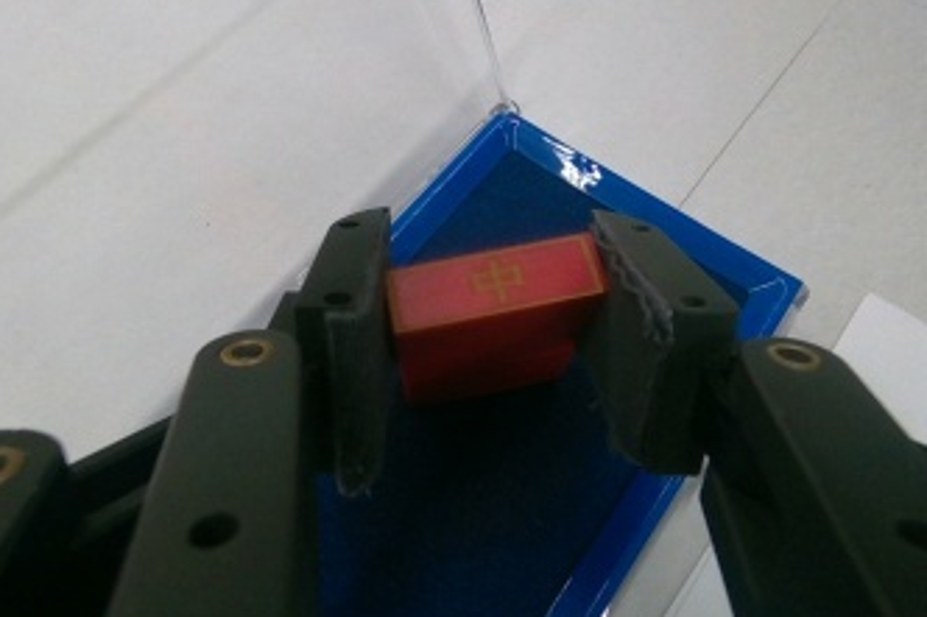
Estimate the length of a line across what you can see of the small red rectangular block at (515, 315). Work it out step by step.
True span ≈ 3.5 cm
Edge pixels: (394, 340), (602, 298)
Span in pixels = sqrt((602 - 394)^2 + (340 - 298)^2) = 212 px
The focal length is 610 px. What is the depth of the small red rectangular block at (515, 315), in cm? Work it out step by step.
Depth = focal length * true span / span in pixels = 610 * 3.5 / 212 = 10.1 cm
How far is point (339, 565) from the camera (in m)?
0.113
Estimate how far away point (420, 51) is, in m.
0.186
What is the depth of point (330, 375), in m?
0.082
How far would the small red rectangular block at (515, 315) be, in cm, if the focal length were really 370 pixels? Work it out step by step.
Depth = focal length * true span / span in pixels = 370 * 3.5 / 212 = 6.1 cm
